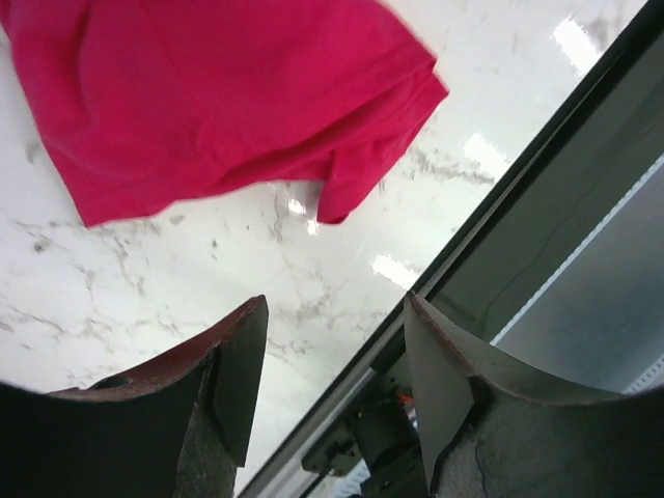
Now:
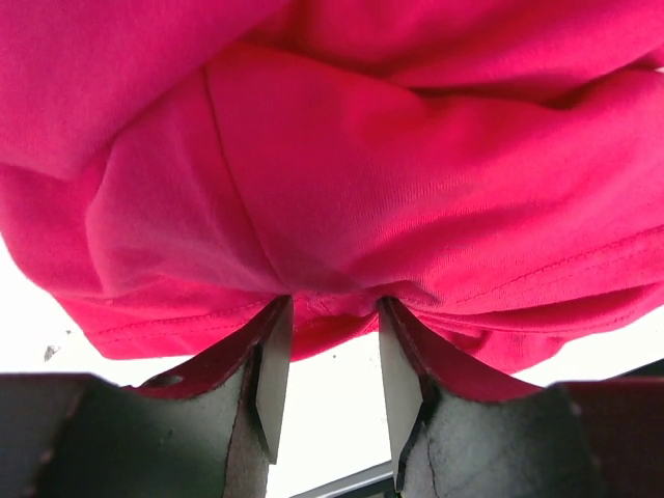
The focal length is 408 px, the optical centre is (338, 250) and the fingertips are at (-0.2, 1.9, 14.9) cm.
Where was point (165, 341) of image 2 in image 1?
[132, 203]
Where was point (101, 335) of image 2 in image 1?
[85, 202]
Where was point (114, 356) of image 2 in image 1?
[95, 224]
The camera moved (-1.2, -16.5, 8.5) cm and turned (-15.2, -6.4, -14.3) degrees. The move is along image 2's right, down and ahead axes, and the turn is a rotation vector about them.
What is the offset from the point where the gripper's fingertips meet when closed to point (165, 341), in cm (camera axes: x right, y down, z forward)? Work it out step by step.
Match in image 1: (132, 203)
Lens distortion: small
Corrected for the turn = (132, 203) rotated by (15.2, 6.4, 14.3) degrees = (204, 46)
Shift in y = 46 − 341 = -295 px
Pixels from centre = 46 − 250 = -204 px
Depth = (focal length × move down − pixels from centre × move ahead) ÷ shift = (408 × (-16.5) − (-204) × 8.5) ÷ (-295) = (-6732 − (-1734)) ÷ (-295) = -4998 ÷ (-295) = 16.9 cm
Right of the camera = (x − centre x) × depth ÷ focal length = (165 − 338) × 16.9 ÷ 408 = -7.2 cm
Down from the camera = (y − centre y) × depth ÷ focal length = (341 − 250) × 16.9 ÷ 408 = 3.8 cm
Offset = (right, down, depth) − fingertips = (-7.2, 3.8, 16.9) − (-0.2, 1.9, 14.9) = (-7.0, 1.9, 2.0) cm
Would the fingertips close on that exact spot? no
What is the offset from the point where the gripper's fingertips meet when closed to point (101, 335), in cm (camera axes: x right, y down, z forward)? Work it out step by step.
Match in image 1: (85, 202)
Lens distortion: small
Corrected for the turn = (85, 202) rotated by (15.2, 6.4, 14.3) degrees = (159, 34)
Shift in y = 34 − 335 = -301 px
Pixels from centre = 34 − 250 = -216 px
Depth = (focal length × move down − pixels from centre × move ahead) ÷ shift = (408 × (-16.5) − (-216) × 8.5) ÷ (-301) = (-6732 − (-1836)) ÷ (-301) = -4896 ÷ (-301) = 16.3 cm
Right of the camera = (x − centre x) × depth ÷ focal length = (101 − 338) × 16.3 ÷ 408 = -9.5 cm
Down from the camera = (y − centre y) × depth ÷ focal length = (335 − 250) × 16.3 ÷ 408 = 3.4 cm
Offset = (right, down, depth) − fingertips = (-9.5, 3.4, 16.3) − (-0.2, 1.9, 14.9) = (-9.3, 1.5, 1.4) cm
Would the fingertips close on that exact spot? no
